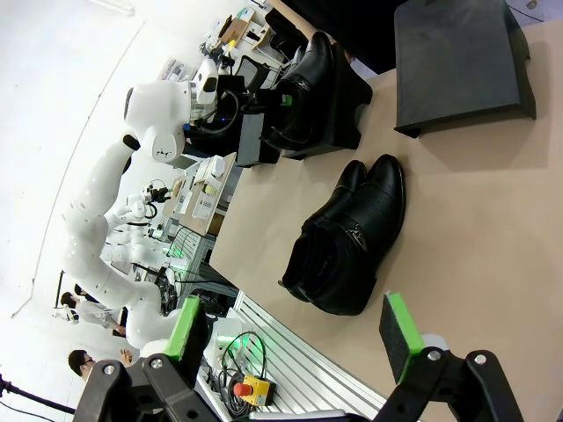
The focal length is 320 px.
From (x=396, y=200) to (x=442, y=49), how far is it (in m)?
0.245

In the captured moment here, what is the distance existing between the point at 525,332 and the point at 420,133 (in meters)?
0.359

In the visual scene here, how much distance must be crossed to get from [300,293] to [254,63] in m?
3.756

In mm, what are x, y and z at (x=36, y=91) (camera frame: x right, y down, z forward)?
(-3924, -2011, 3694)

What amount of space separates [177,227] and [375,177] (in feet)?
9.267

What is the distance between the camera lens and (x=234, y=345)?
1017 mm

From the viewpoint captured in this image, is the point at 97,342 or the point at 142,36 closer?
the point at 97,342

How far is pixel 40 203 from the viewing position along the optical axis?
392.8 centimetres

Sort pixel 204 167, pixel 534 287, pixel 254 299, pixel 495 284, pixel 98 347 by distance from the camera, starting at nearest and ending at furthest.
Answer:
pixel 534 287, pixel 495 284, pixel 254 299, pixel 204 167, pixel 98 347

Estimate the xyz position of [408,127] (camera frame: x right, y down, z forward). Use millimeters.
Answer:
(192, -137, 445)

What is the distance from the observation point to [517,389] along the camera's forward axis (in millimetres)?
227

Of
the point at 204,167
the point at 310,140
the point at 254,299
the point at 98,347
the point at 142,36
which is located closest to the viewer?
the point at 310,140

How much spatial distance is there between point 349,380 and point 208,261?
1.659 meters

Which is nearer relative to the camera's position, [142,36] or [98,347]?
[98,347]

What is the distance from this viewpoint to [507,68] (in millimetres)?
288

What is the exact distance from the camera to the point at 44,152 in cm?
390.7

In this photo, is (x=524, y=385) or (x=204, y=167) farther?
(x=204, y=167)

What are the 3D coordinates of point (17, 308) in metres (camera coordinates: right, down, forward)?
(-3.998, 1.363, 3.447)

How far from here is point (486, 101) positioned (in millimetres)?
318

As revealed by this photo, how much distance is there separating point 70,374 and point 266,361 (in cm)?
387.8

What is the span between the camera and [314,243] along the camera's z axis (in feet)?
1.577

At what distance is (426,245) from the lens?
0.413m

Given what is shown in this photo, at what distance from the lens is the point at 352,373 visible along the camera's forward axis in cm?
43.4
